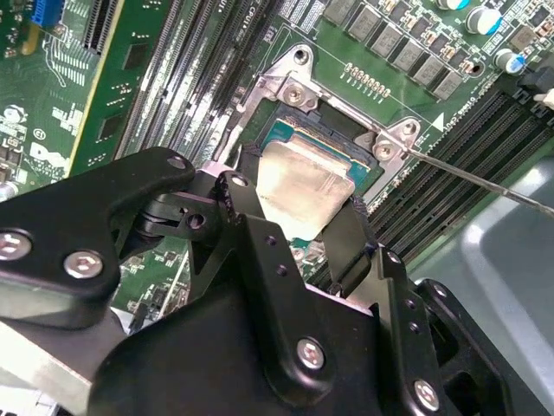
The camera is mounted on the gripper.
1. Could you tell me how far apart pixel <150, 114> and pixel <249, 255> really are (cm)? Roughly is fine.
9 centimetres
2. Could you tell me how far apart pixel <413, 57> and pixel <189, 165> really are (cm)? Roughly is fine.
9 centimetres
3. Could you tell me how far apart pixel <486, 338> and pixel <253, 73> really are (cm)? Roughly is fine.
12 centimetres
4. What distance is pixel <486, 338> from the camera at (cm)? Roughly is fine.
10 centimetres
